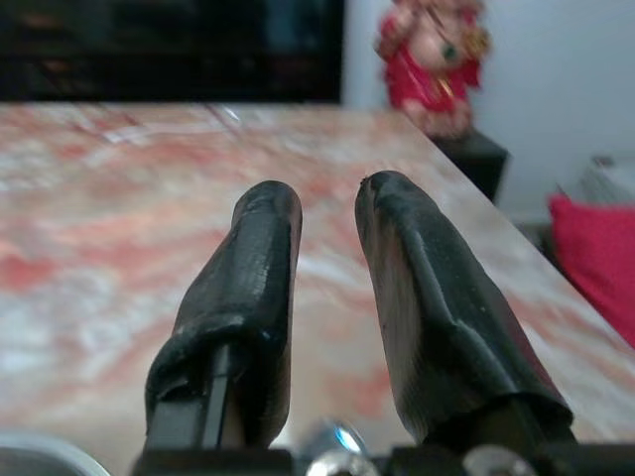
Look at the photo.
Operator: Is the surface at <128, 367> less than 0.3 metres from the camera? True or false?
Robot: true
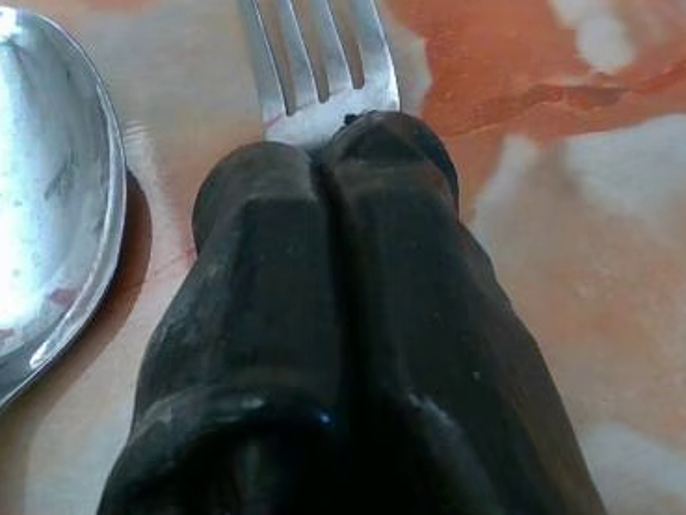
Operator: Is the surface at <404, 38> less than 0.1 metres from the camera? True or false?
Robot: false
